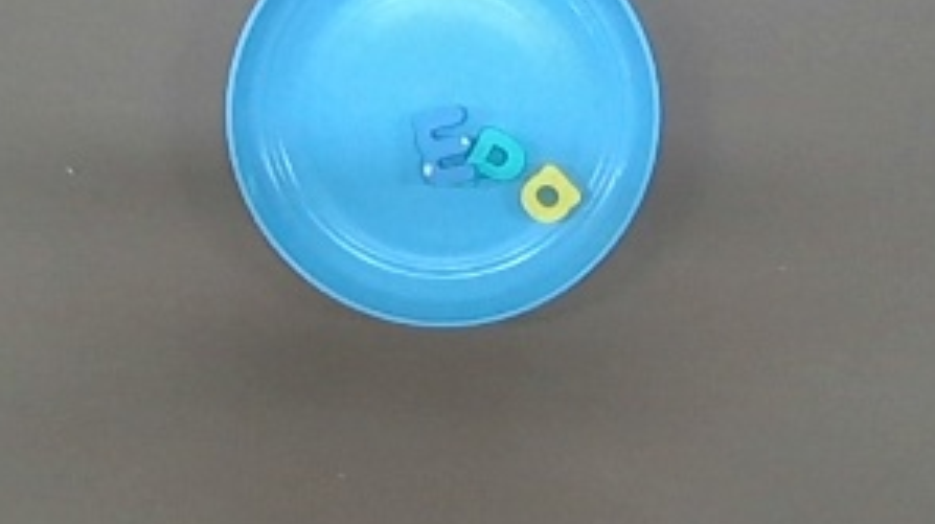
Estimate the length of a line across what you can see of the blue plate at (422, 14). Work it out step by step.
Physical size ≈ 19.6 cm
Edge pixels: (227, 112), (657, 112)
Size in pixels = 657 − 227 = 430 px
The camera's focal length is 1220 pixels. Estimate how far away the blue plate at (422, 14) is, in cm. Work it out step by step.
Distance = focal length × physical size / size in pixels = 1220 × 19.6 / 430 = 55.6 cm
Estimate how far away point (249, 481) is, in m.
0.613
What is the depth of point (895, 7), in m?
0.567
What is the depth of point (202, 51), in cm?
57.2
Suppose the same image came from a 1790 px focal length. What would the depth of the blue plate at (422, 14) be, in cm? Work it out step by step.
Distance = focal length × physical size / size in pixels = 1790 × 19.6 / 430 = 81.6 cm
